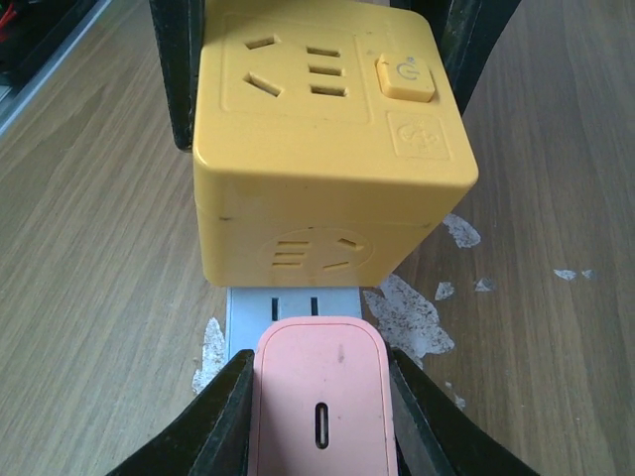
Question: Could you estimate how far the pink charger is from the fingertips of the gripper?
Answer: 1.9cm

